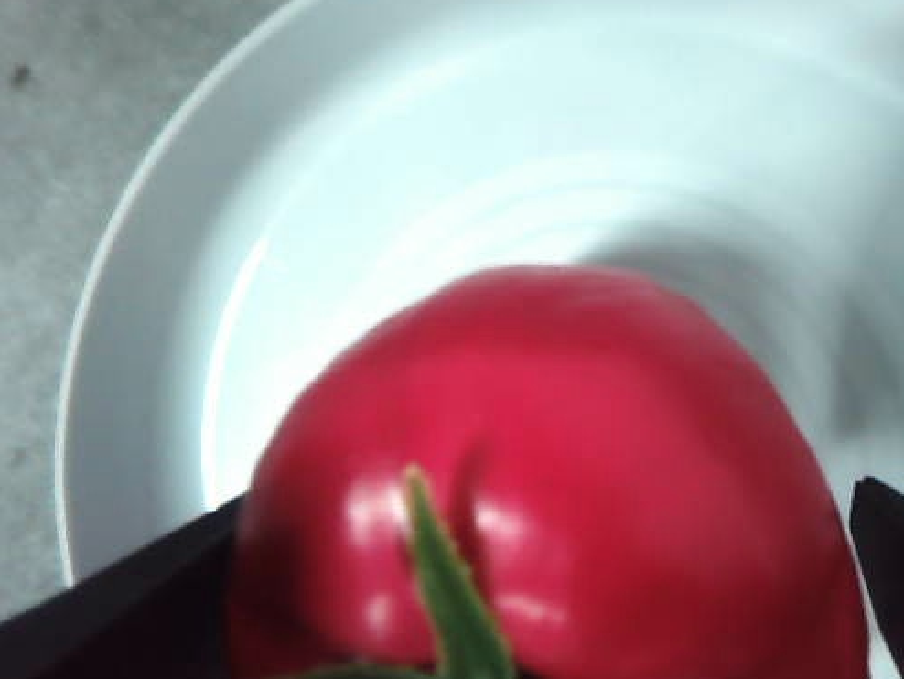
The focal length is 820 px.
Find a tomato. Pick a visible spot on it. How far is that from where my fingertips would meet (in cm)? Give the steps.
Where the fingertips would meet: at (573, 507), depth ≈ 12.3 cm
Tomato: at (553, 476), depth ≈ 7.7 cm
Ahead = object depth − fingertip depth = 7.7 − 12.3 = -4.6 cm
Right of the fingertips ≈ -0.2 cm
Down from the fingertips ≈ -1.4 cm
Total distance = √(ahead² + right² + down²) = √((-4.6)² + (-0.2)² + (-1.4)²) = 4.8 cm
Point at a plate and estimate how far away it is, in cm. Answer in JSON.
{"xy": [149, 330], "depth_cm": 15.1}
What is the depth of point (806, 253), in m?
0.14
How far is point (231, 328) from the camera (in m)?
0.15
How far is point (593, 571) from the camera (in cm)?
7.5
